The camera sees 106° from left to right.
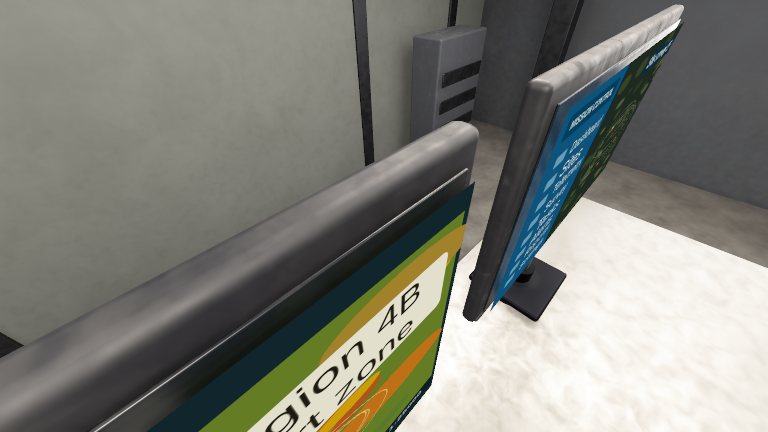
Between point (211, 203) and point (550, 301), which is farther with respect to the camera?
point (211, 203)

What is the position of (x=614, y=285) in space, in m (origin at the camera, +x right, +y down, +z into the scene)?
(0.899, 0.271, 1.137)

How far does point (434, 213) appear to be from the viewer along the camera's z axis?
0.231 metres

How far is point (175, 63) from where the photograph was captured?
1.548 meters

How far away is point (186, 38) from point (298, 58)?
26.18 inches

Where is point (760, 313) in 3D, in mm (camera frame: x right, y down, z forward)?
(1335, 346, 1034)

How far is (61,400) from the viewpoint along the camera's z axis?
0.368 feet

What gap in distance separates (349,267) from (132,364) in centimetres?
11.6

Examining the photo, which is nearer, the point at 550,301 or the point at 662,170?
the point at 550,301

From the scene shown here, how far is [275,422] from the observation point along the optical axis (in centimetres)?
20.1

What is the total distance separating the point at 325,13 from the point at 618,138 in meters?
1.916

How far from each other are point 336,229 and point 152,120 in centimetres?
194.1

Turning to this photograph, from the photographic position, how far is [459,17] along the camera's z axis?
2.973 metres

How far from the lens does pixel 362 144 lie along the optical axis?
280.9cm

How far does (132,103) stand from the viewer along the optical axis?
1.498 m

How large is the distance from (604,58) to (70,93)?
200.7 cm

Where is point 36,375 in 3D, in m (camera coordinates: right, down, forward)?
(-0.131, 0.060, 0.110)

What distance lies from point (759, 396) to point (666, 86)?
285.1cm

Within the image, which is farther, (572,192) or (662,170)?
(662,170)

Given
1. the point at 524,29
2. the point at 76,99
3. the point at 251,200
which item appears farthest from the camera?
the point at 524,29

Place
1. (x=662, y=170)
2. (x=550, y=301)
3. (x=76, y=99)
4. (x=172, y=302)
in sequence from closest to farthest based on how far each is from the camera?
(x=172, y=302) → (x=550, y=301) → (x=76, y=99) → (x=662, y=170)

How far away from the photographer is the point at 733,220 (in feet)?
8.051

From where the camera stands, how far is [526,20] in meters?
3.133
